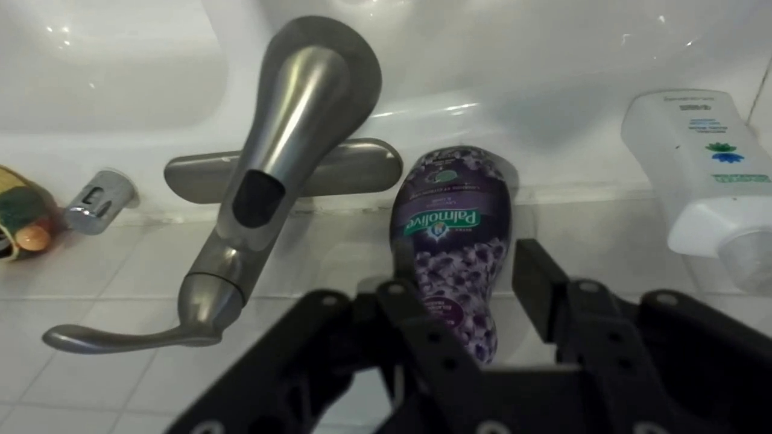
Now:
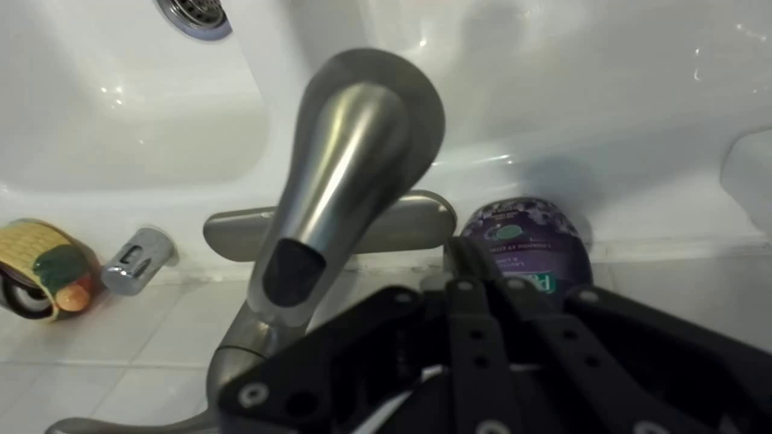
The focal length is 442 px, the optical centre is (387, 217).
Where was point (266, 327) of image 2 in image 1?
[232, 253]
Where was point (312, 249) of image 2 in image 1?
[274, 179]
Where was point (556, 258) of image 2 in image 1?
[483, 197]
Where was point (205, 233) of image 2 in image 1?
[167, 176]
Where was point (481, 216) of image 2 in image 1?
[424, 162]
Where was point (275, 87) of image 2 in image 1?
[234, 35]
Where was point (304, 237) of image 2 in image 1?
[267, 169]
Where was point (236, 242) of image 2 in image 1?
[198, 184]
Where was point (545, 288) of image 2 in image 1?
[471, 221]
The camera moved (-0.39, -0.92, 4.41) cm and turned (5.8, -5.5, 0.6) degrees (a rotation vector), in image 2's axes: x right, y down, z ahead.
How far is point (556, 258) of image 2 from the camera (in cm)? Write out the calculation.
Same point in image 1: (483, 197)
Lens distortion: small
With the camera's turn undone = (483, 197) rotated by (-5.8, 5.5, -0.6) degrees = (529, 241)
Shift in x = 529 - 556 = -27 px
Pixels from centre = 529 - 387 = 142 px
Depth = (focal length · move right - pixels from centre · move ahead) / shift = (442 · (-0.39) - 142 · 4.41) / (-27) = (-172.38 - 626.22) / (-27) = -798.6 / (-27) = 29.6 cm
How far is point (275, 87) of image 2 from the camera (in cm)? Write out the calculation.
Same point in image 1: (234, 35)
Lens distortion: small
With the camera's turn undone = (234, 35) rotated by (-5.8, 5.5, -0.6) degrees = (283, 91)
Shift in x = 283 - 275 = 8 px, too small to triangulate
Depth by eye ≈ 38.5 cm
